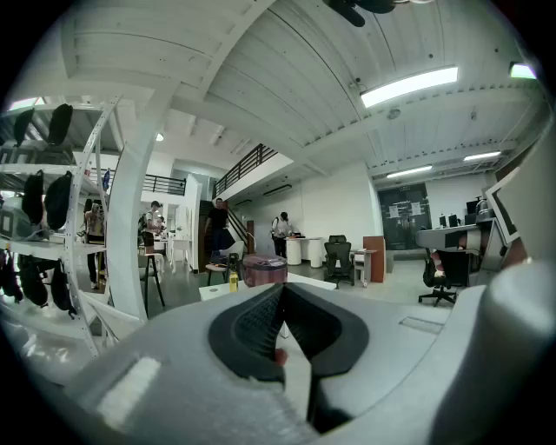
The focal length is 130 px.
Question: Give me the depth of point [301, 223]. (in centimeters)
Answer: About 379 cm

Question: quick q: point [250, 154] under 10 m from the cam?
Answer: Yes

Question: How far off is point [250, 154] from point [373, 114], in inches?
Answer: About 144 in

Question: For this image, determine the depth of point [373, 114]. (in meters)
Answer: About 1.43 m

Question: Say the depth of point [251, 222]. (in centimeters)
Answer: About 368 cm

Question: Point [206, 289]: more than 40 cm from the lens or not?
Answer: Yes

